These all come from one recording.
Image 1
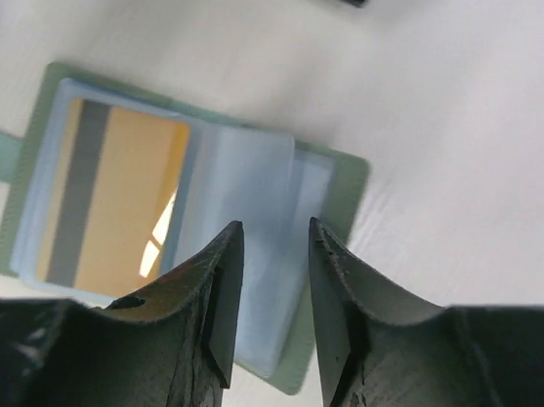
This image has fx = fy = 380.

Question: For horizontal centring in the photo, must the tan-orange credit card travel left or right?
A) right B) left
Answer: A)

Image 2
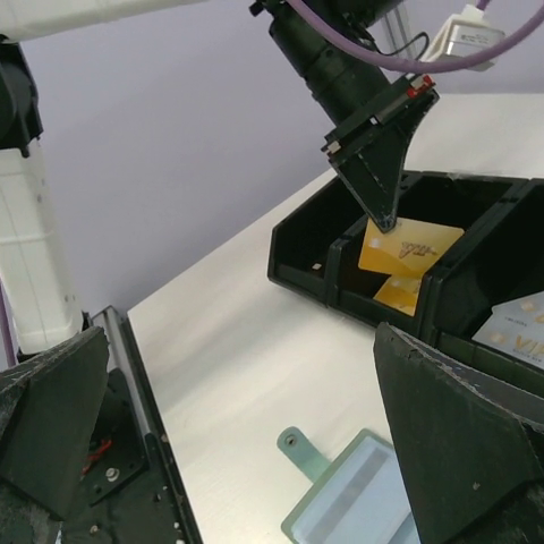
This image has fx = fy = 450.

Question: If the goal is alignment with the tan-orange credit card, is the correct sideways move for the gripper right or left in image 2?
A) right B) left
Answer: A)

